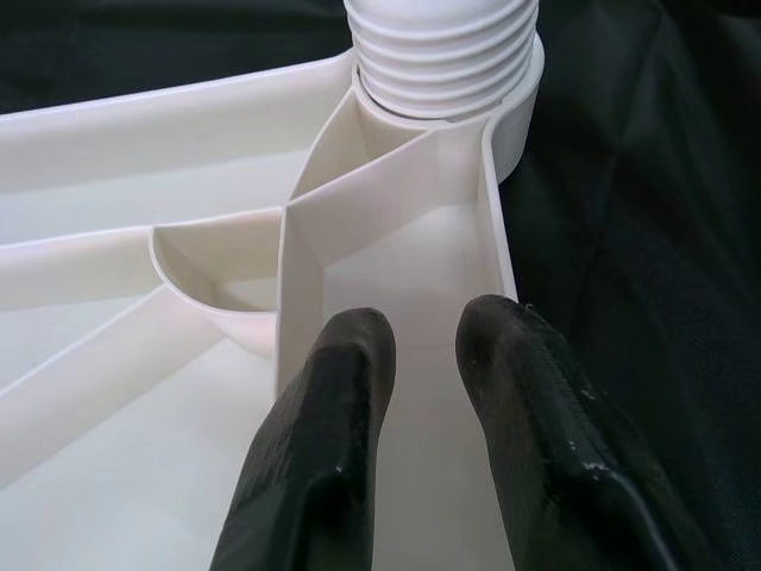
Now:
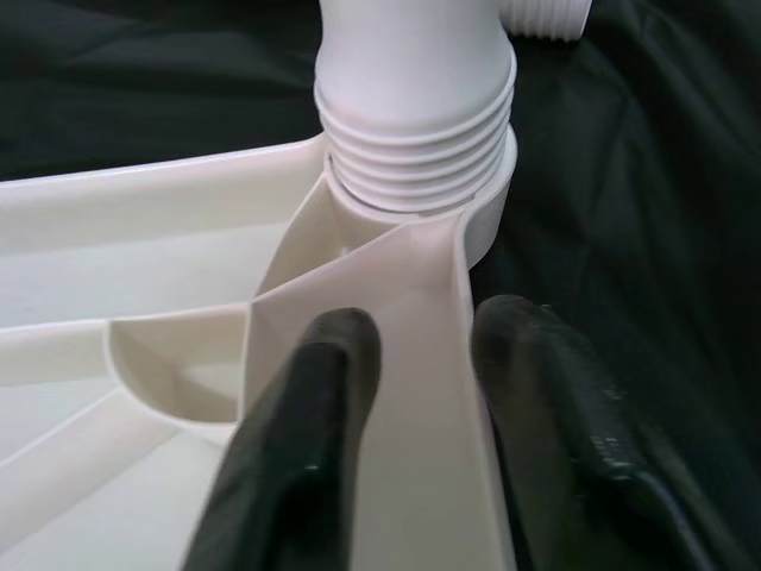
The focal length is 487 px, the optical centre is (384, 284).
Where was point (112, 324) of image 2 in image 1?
[155, 230]
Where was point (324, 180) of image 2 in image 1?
[352, 93]
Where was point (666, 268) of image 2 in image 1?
[693, 178]
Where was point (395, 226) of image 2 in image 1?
[422, 133]
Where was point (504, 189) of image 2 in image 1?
[532, 95]
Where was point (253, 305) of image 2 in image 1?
[288, 209]
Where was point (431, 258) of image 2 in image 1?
[456, 170]
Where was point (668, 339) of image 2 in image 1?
[693, 245]
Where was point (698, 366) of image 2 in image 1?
[722, 270]
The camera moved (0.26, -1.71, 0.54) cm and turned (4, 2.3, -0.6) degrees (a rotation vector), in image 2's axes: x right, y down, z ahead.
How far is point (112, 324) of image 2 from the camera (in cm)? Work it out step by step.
Same point in image 1: (155, 230)
Lens distortion: small
Corrected for the turn = (155, 230) rotated by (-4, -2.3, 0.6) degrees = (132, 261)
Parallax in y = 261 − 324 = -63 px
Pixels from centre = 261 − 284 = -23 px
Depth = (focal length × move down − pixels from centre × move ahead) / parallax = (487 × (-1.71) − (-23) × 0.54) / (-63) = (-832.77 − (-12.42)) / (-63) = -820.35 / (-63) = 13.0 cm
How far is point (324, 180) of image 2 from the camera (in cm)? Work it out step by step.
Same point in image 1: (352, 93)
Lens distortion: small
Corrected for the turn = (352, 93) rotated by (-4, -2.3, 0.6) degrees = (335, 130)
Parallax in y = 130 − 180 = -50 px
Pixels from centre = 130 − 284 = -154 px
Depth = (focal length × move down − pixels from centre × move ahead) / parallax = (487 × (-1.71) − (-154) × 0.54) / (-50) = (-832.77 − (-83.16)) / (-50) = -749.61 / (-50) = 15.0 cm
